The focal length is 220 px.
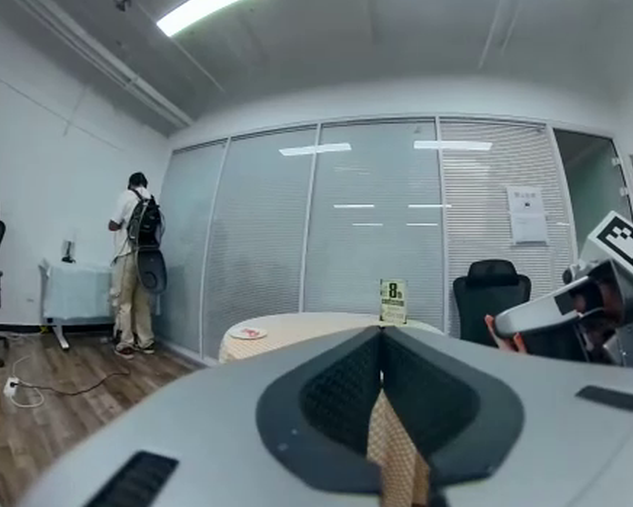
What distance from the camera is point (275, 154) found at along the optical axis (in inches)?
80.64

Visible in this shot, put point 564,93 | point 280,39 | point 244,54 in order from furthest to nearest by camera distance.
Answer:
point 244,54 > point 280,39 > point 564,93

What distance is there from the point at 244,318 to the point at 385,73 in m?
2.727

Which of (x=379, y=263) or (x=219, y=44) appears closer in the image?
(x=379, y=263)

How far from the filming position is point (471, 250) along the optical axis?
52.60 inches

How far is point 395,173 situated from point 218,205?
1.771m

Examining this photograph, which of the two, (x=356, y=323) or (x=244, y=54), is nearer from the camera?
(x=356, y=323)

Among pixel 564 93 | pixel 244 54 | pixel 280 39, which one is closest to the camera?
pixel 564 93

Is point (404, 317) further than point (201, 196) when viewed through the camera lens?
No

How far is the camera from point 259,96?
223.3 centimetres

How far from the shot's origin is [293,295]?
182.8 cm

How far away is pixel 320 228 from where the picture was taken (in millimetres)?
1795

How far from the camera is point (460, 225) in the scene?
1.376 metres

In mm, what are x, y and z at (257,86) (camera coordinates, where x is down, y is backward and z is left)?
(-1976, -2267, 827)

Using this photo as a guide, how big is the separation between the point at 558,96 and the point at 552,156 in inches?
32.33

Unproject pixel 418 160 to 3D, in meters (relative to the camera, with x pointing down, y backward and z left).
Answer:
(-0.754, -1.532, -0.810)

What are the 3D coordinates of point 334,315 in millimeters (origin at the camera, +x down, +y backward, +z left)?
(407, -1427, -108)

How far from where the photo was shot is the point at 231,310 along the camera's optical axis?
2.051 metres

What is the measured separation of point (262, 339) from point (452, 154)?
5.951 feet

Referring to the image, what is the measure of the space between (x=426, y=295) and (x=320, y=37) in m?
2.969

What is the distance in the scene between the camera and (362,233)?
1.660m

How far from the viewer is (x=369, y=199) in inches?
65.37

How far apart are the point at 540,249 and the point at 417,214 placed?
104.2 cm
